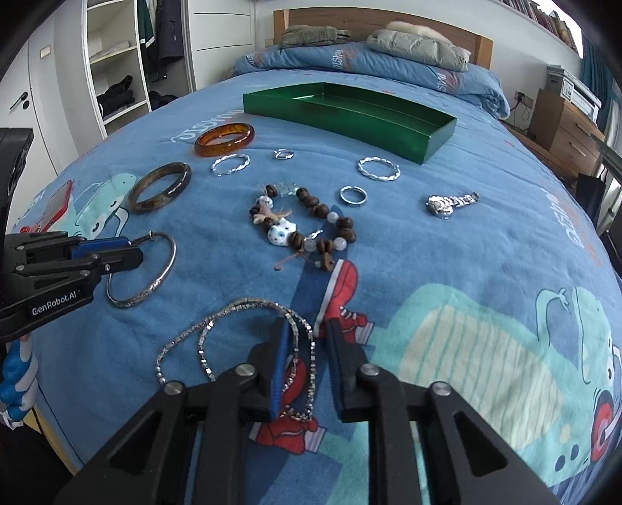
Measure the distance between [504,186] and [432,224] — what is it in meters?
0.176

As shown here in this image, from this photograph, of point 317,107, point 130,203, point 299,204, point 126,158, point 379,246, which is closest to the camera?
point 379,246

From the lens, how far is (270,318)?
118 millimetres

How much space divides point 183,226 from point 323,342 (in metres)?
0.132

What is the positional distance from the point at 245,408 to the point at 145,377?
0.077 m

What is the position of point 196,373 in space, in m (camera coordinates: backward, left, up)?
(-0.099, 0.055, -0.055)

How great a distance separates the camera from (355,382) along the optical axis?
73 millimetres

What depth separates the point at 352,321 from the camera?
11.5 centimetres

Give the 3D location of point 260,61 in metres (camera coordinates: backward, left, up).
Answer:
(-0.992, 0.275, 1.145)

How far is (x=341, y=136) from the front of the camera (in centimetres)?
25.3

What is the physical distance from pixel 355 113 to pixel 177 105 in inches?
24.80

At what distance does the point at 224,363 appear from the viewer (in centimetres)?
10.3

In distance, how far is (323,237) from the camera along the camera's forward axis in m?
0.147

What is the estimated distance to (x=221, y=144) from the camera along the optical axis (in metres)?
0.229

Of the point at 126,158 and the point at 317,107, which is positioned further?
the point at 126,158

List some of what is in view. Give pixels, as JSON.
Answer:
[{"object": "beaded bracelet", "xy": [303, 222]}]

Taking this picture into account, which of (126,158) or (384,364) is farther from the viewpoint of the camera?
(126,158)

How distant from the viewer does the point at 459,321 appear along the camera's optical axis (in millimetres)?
111
